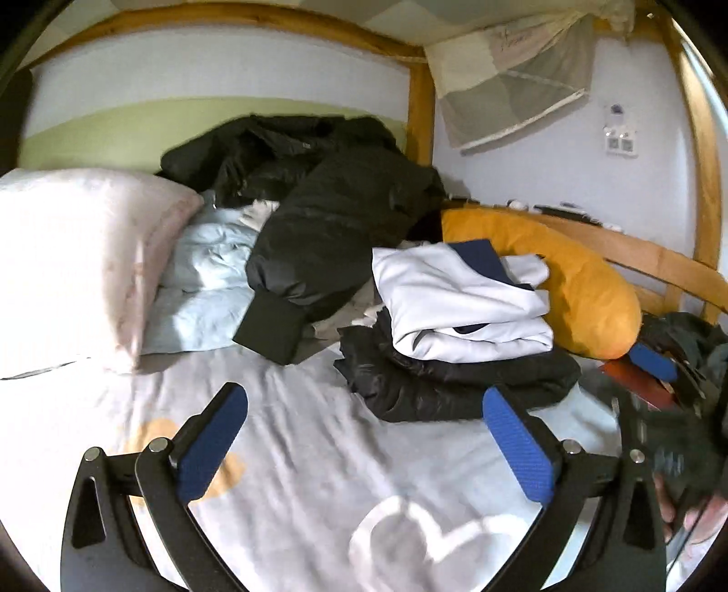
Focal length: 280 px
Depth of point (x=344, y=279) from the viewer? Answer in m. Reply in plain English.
Point (x=344, y=279) sits 0.392 metres from the camera.
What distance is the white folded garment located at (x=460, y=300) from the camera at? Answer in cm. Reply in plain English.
The white folded garment located at (x=460, y=300) sits 28.0 centimetres from the camera.
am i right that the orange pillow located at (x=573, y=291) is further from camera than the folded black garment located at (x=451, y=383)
Yes.
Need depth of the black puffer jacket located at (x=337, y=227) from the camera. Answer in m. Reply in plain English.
The depth of the black puffer jacket located at (x=337, y=227) is 0.416 metres.
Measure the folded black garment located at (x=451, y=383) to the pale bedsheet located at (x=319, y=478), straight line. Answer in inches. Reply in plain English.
Going straight from the folded black garment located at (x=451, y=383) to the pale bedsheet located at (x=319, y=478) covers 6.5 inches.
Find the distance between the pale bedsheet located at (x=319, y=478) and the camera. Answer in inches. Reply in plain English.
The pale bedsheet located at (x=319, y=478) appears at a camera distance of 8.1 inches.
